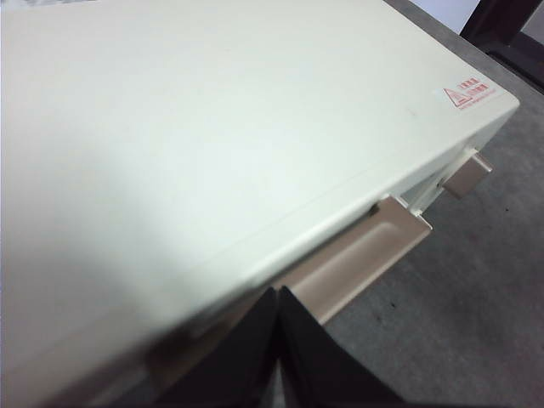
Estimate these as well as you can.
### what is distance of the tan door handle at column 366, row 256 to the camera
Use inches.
I'd estimate 6.7 inches.

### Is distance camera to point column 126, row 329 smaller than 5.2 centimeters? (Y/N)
N.

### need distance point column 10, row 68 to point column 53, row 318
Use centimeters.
12.4 centimeters or so.

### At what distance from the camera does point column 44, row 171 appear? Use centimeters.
Roughly 14.3 centimeters from the viewpoint.

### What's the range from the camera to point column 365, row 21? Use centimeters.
It's about 27.6 centimeters away.

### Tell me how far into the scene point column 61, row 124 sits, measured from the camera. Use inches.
Somewhere near 6.2 inches.

